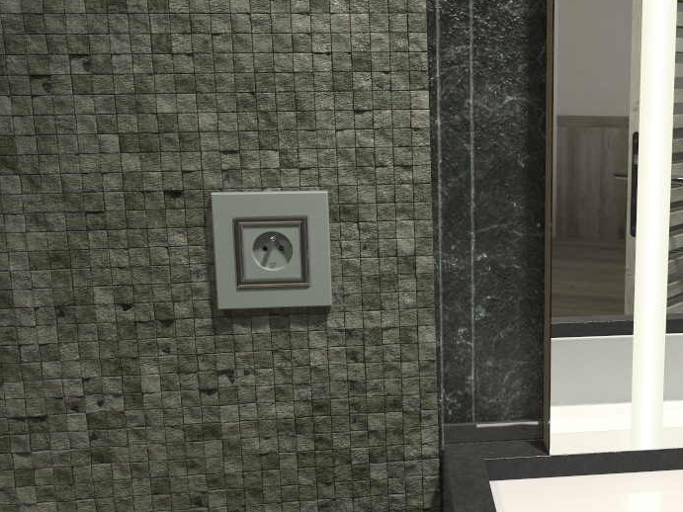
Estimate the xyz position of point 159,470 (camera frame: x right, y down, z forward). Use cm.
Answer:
(-20, 24, 104)

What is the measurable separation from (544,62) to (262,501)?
23.5 inches

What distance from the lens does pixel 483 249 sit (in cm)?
97

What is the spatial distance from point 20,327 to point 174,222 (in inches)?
7.9

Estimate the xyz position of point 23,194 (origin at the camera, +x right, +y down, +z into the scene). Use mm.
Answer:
(-328, -66, 989)

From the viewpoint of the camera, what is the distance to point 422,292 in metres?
0.99

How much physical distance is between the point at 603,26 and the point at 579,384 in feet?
1.30

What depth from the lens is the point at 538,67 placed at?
0.93 m

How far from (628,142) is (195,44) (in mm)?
469

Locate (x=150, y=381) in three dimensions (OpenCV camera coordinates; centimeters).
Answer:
(-21, 14, 102)

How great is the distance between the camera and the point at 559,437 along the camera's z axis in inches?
38.0

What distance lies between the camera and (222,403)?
1020 mm

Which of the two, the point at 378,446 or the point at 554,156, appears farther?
the point at 378,446

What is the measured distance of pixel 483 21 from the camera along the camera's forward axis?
36.3 inches

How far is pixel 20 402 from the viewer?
3.39 feet

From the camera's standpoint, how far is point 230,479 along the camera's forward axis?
3.41 feet

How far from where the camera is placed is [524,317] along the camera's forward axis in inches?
38.8

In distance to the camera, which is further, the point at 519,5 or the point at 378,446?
the point at 378,446

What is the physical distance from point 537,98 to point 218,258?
1.28 ft

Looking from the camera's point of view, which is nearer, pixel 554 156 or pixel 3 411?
pixel 554 156

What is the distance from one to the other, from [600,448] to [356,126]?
0.46 metres
